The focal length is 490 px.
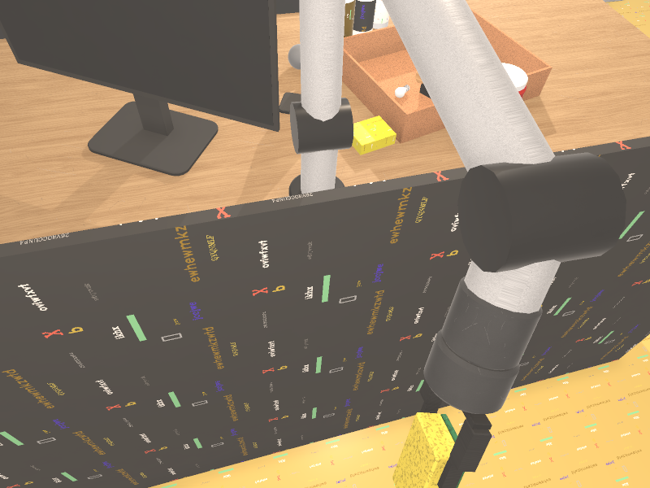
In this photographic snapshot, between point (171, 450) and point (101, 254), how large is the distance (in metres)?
0.791

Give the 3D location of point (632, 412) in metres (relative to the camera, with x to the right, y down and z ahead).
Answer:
(0.999, 0.548, 1.594)

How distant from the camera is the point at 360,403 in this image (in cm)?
131.3

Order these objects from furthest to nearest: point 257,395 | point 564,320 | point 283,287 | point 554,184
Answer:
point 564,320
point 257,395
point 283,287
point 554,184

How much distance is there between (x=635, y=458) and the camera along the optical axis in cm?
150.7

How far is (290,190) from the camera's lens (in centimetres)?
88.9

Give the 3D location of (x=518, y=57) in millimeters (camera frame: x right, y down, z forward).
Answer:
(463, -445, 1172)

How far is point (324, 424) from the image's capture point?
1379 millimetres

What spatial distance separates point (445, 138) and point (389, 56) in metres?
0.319

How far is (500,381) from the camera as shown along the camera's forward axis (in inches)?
15.27

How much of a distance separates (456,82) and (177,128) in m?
0.761

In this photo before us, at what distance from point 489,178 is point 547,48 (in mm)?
1166

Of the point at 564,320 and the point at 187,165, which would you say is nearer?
the point at 187,165

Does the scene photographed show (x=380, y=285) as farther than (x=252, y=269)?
Yes

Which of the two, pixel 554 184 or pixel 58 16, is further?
pixel 58 16

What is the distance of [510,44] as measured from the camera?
3.871 feet

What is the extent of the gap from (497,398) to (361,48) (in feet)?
3.235

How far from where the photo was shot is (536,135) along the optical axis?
36.1 centimetres

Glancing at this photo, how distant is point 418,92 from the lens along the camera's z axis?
1.145 metres

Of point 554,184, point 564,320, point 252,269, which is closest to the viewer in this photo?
point 554,184

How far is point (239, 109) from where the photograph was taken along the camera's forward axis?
2.846 ft

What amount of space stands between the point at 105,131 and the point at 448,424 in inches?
34.32

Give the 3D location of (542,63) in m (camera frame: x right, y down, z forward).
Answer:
(0.496, -0.412, 1.120)
